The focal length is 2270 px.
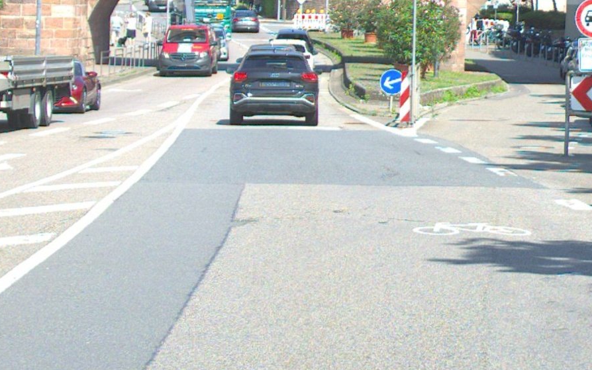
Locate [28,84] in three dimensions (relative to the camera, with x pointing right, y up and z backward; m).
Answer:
(-4.71, 1.76, -40.20)

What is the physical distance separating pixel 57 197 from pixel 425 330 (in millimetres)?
9817

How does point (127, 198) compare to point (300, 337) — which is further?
point (127, 198)

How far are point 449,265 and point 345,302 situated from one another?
7.35ft

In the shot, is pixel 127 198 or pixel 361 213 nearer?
pixel 361 213

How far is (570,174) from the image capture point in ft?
86.9

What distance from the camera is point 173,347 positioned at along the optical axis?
11317 millimetres

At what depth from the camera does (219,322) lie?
1227cm

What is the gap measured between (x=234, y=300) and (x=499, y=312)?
159 cm

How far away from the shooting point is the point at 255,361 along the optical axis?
35.3ft

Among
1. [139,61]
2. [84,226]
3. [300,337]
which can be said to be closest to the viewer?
[300,337]

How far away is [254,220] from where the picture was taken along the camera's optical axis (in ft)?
63.1

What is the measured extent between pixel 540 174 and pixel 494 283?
40.3 feet

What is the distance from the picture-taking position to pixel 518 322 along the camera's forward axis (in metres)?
12.3

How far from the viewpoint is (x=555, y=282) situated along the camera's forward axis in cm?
1432

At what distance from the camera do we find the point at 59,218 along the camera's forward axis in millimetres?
18949

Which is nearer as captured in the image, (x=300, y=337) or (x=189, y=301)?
(x=300, y=337)

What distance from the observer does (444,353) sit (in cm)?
1105

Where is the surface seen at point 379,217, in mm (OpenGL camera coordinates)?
(711, -275, -19497)

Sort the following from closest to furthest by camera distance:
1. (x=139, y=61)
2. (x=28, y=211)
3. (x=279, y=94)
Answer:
1. (x=28, y=211)
2. (x=279, y=94)
3. (x=139, y=61)

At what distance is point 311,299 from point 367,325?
127 centimetres

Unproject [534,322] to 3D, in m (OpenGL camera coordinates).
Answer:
(1.28, -0.73, -12.23)

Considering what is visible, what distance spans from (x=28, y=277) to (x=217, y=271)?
130 cm
